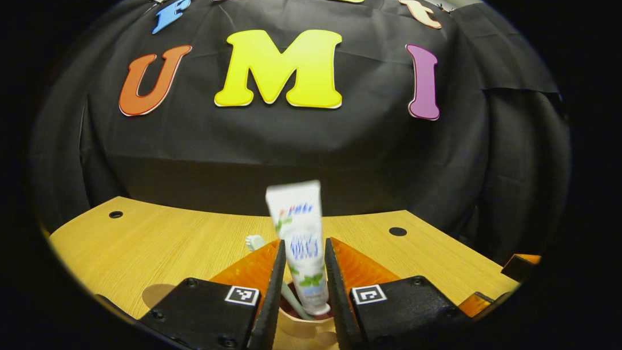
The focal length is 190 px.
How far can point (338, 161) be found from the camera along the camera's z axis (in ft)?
1.631

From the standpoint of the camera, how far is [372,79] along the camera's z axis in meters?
0.455

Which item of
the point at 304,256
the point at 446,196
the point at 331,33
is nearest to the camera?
the point at 304,256

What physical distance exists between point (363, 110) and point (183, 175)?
0.548 metres

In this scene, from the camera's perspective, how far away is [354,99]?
0.465 meters

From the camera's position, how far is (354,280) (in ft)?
0.266

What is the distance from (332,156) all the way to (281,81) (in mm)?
272

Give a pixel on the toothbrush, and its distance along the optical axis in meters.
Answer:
[254,243], 0.140 meters

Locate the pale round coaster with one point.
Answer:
[154, 294]

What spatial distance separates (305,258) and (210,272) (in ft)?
0.828

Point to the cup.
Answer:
(301, 323)

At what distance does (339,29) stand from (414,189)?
662 mm

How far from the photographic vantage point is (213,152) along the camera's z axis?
42.5cm

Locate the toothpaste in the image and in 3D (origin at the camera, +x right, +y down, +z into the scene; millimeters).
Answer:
(299, 238), at (-8, 52, 126)

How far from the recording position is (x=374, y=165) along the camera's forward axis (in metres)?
0.518

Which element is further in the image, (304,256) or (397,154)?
(397,154)

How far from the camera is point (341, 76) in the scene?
1.453 feet

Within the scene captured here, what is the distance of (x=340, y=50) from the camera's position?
1.381 feet

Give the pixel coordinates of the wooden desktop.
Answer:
[171,244]

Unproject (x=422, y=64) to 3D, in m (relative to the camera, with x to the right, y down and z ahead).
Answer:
(0.392, -0.425, 0.433)

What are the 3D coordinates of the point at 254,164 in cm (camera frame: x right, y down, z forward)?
(-14.4, -3.1, 45.4)

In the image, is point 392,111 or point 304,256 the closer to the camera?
point 304,256
